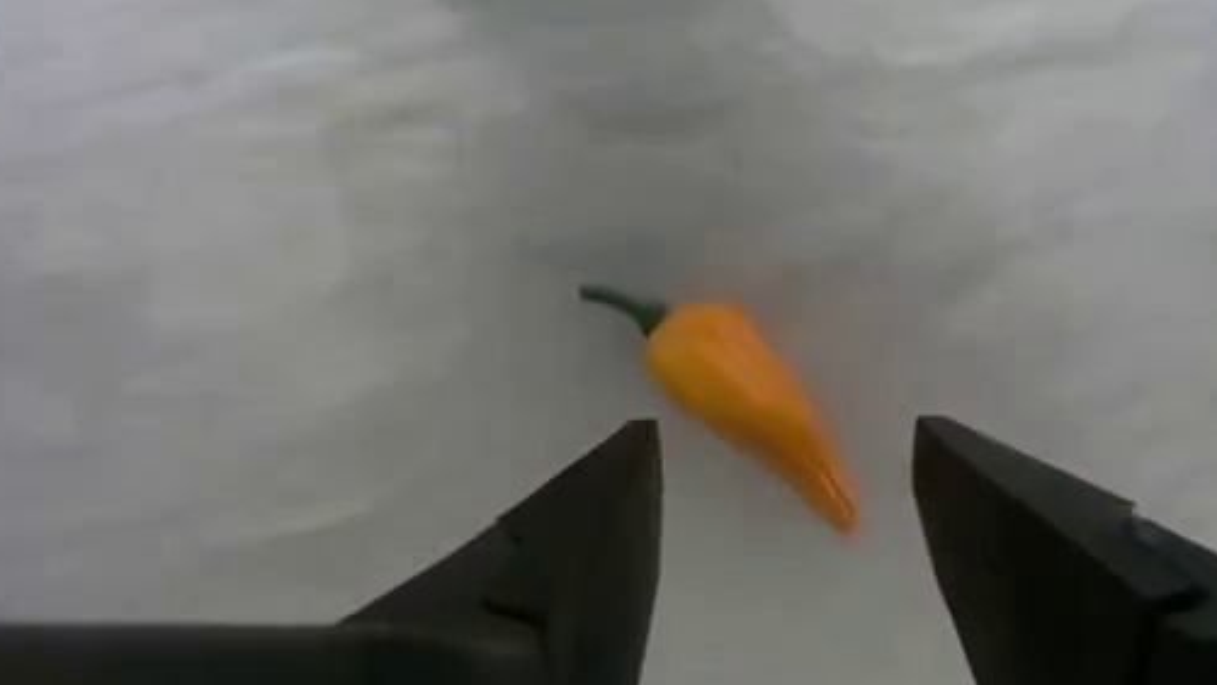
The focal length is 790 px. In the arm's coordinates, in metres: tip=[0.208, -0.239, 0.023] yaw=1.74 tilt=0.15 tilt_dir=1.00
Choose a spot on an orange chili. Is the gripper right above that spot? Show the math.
Orange chili: at (751, 397)
Spot straight below the gripper: (769, 418)
Error right in the image: about -0.003 m
Error up in the image: about 0.004 m
Image right, in the arm's axes = (cos(yaw), sin(yaw)) = (cos(1.74), sin(1.74)) = (-0.168, 0.986)
Image up, in the arm's axes = (-sin(yaw), cos(yaw)) = (-0.986, -0.168)
Move = error right * image right + error up * image up = -0.003 * (-0.168, 0.986) + 0.004 * (-0.986, -0.168) = (-0.003, -0.004) m
Goal = tip + move = (0.208, -0.239) + (-0.003, -0.004) = (0.205, -0.243) m
Distance to move = sqrt((-0.003)^2 + (-0.004)^2) = 0.005 m
Lined up (within 0.02 m)? 0.005 < 0.02, so yes
